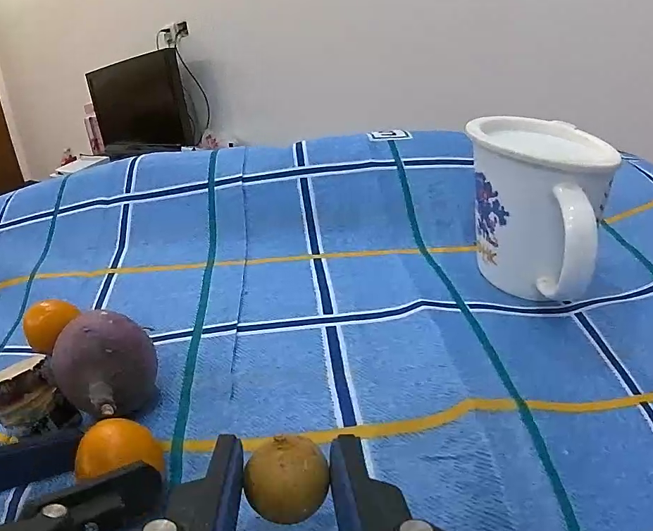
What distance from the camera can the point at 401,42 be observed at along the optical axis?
115.7cm

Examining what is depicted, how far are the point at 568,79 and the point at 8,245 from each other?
119.4 centimetres

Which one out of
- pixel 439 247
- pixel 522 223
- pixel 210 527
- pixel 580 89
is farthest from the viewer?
pixel 580 89

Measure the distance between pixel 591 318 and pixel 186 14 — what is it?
1.871 m

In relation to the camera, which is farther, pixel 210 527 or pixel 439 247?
pixel 439 247

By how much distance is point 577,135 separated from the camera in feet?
0.798

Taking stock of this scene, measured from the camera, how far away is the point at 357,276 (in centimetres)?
28.1

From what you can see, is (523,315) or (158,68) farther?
(158,68)

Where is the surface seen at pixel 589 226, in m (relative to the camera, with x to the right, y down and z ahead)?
(0.133, -0.025, 0.190)

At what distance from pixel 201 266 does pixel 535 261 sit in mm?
224

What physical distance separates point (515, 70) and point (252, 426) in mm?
1158

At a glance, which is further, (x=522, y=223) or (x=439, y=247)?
(x=439, y=247)

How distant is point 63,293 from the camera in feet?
0.932

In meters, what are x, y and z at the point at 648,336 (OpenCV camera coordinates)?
(0.195, 0.032, 0.205)

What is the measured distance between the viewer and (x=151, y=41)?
1.747m

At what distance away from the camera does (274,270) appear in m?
0.295

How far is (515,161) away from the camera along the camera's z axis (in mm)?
215

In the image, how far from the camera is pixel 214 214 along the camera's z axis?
1.106 ft

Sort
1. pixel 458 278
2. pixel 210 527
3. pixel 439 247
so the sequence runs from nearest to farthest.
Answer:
1. pixel 210 527
2. pixel 458 278
3. pixel 439 247

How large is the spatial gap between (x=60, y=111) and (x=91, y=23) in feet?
3.009

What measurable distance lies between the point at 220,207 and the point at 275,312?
12.7cm

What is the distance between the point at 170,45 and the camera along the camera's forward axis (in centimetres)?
164.2

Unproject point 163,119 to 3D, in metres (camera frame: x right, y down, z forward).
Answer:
(-0.686, -0.661, 1.729)
